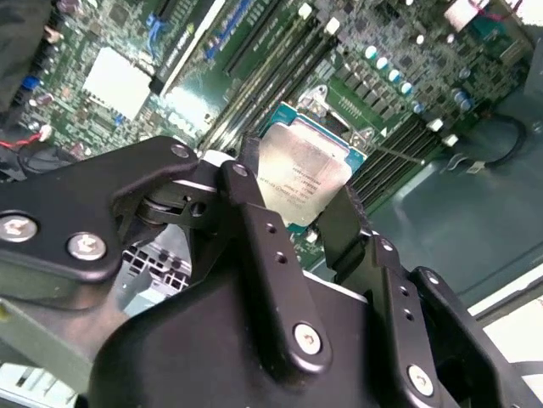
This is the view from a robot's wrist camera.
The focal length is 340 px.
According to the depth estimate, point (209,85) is 273 mm from the camera.
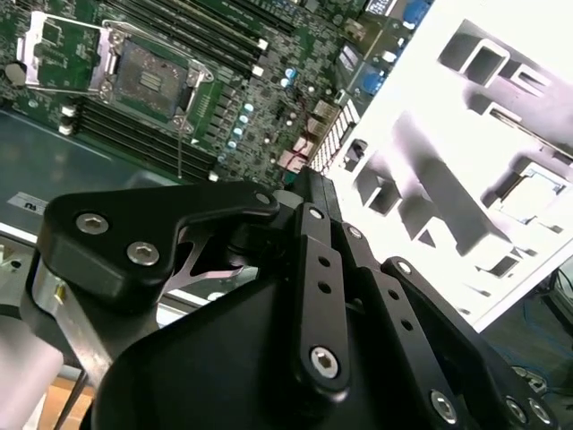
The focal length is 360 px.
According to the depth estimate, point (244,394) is 61 mm from the camera.
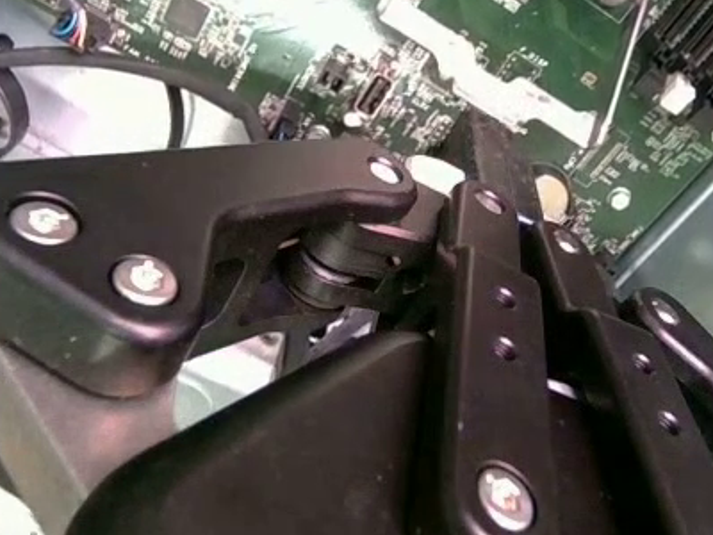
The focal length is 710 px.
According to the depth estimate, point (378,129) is 223 mm from the camera.
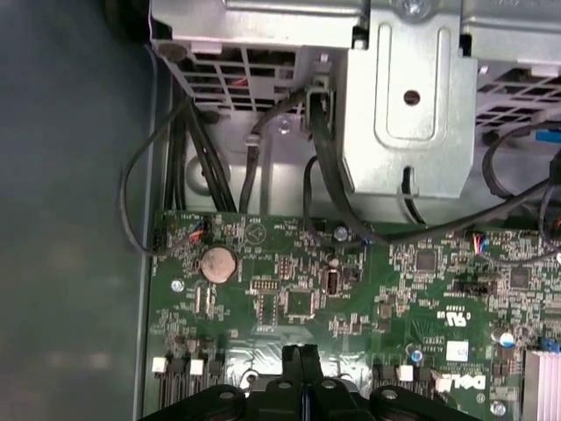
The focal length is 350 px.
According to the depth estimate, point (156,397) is 200 mm from the camera.
